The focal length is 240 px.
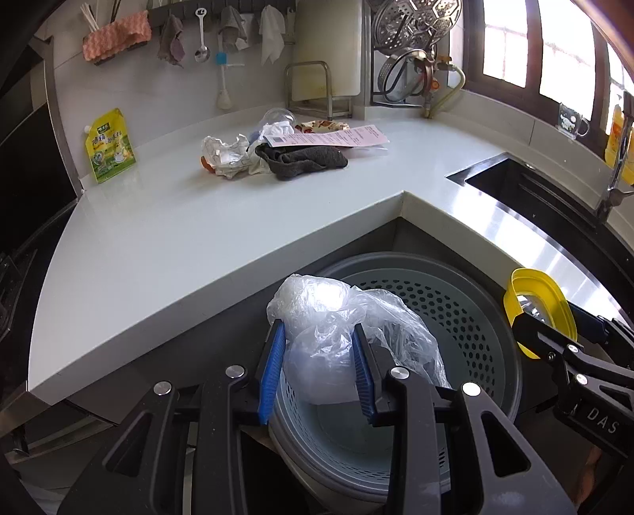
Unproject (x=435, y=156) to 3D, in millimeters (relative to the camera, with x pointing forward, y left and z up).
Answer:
(364, -209, 193)

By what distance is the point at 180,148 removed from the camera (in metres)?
0.482

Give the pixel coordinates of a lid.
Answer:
[539, 310]

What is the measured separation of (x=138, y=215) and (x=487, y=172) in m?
0.585

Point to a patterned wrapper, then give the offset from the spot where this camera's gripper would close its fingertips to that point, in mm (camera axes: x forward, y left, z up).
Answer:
(323, 125), offset (241, -11, 276)

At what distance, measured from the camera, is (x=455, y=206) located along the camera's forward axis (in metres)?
0.243

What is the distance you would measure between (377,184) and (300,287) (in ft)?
0.666

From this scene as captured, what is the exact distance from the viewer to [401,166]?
0.318 metres

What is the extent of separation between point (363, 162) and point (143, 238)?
1.009 feet

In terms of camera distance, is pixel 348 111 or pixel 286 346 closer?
pixel 286 346

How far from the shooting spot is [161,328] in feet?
0.532

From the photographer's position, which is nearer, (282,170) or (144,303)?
(144,303)

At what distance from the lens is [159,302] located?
0.521 ft

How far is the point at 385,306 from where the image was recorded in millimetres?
125

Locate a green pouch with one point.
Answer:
(111,146)

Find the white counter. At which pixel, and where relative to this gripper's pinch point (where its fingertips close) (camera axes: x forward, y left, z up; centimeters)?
(189, 237), offset (8.3, 12.5, 6.1)

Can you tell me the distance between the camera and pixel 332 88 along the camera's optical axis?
0.483 meters

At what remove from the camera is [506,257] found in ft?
0.614

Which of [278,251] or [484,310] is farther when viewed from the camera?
[484,310]

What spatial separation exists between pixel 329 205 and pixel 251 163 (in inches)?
5.23

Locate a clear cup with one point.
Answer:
(276, 117)

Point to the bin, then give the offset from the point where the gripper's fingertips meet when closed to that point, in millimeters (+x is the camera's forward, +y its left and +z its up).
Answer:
[454, 316], offset (148, -181, -33)

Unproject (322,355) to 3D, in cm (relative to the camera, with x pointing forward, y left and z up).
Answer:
(10.2, -0.2, -4.0)
